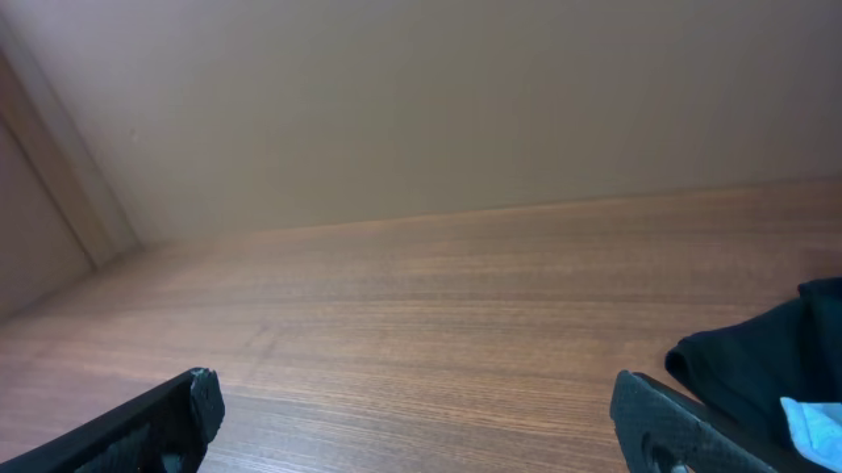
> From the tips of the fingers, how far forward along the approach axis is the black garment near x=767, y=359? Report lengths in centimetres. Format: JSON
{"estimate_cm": 15.1}
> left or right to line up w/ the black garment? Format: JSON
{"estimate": "right"}
